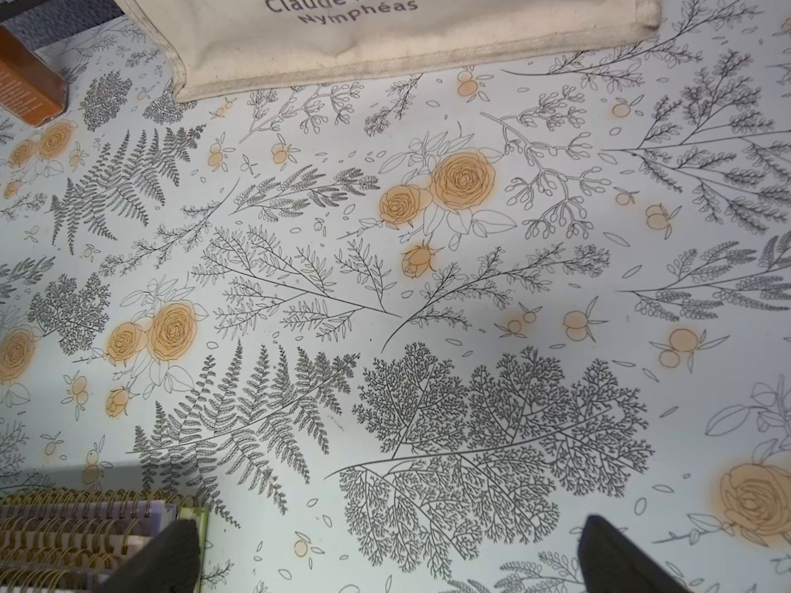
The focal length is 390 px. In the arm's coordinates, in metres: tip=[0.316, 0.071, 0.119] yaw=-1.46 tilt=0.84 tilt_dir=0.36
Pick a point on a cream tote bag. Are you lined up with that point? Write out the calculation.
Cream tote bag: at (244, 28)
Where the gripper would land if lowered vertically: (440, 502)
Error right in the image ≈ -0.123 m
Error up in the image ≈ 0.290 m
Image right, in the arm's axes = (cos(yaw), sin(yaw)) = (cos(-1.46), sin(-1.46)) = (0.111, -0.994)
Image up, in the arm's axes = (-sin(yaw), cos(yaw)) = (0.994, 0.111)
Move = error right * image right + error up * image up = -0.123 * (0.111, -0.994) + 0.290 * (0.994, 0.111) = (0.275, 0.154) m
Target = tip + move = (0.316, 0.071) + (0.275, 0.154) = (0.591, 0.225) m
Length of the move = sqrt(0.275^2 + 0.154^2) = 0.315 m
Lined up (within 0.02 m)? 0.315 >= 0.02, so no
